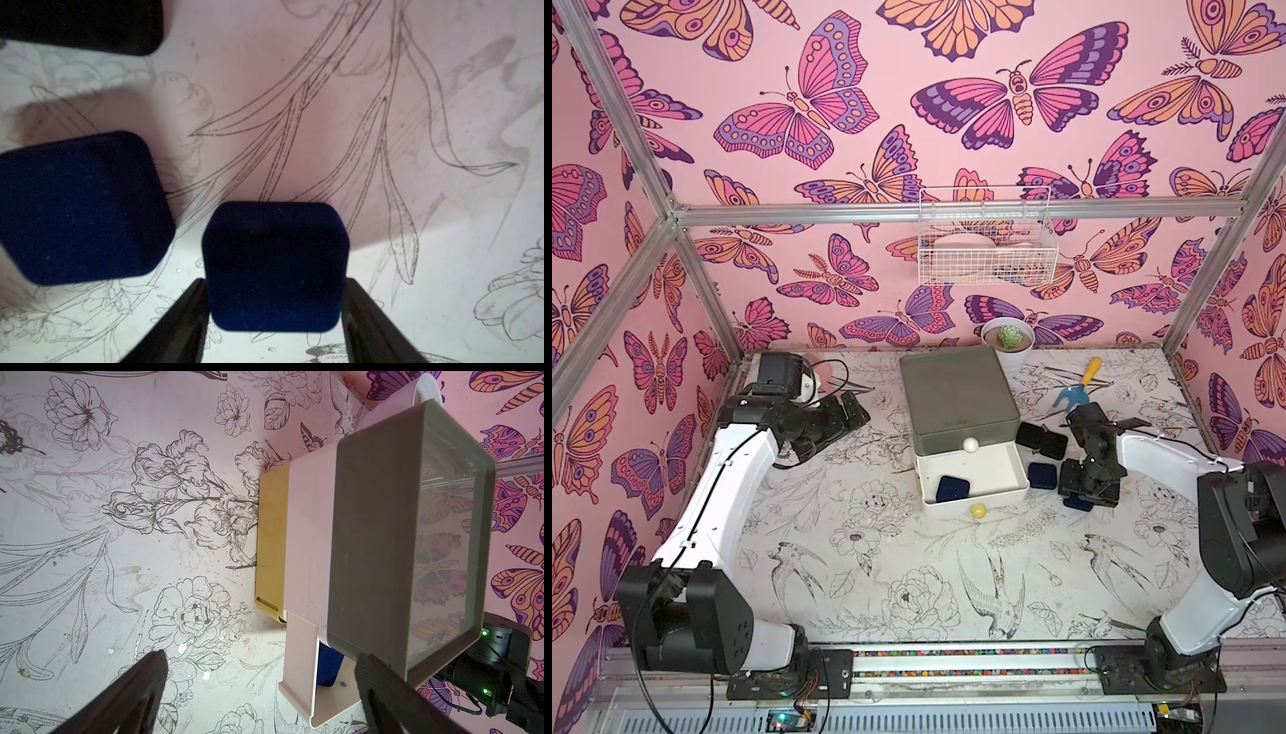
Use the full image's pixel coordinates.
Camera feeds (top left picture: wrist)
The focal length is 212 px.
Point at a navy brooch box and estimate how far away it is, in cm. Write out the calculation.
Position in the image: (273, 247)
Edges: (204, 265), (346, 267)
Apparent span = √((346 - 204)² + (267 - 265)²) = 142 px
Physical span ≈ 5.7 cm
Distance from the camera = focal length · physical span / apparent span = 212 · 5.7 / 142 = 8.5 cm
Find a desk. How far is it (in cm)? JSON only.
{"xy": [435, 215], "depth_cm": 10.1}
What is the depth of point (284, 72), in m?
0.081
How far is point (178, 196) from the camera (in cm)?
9.9
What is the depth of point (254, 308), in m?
0.090
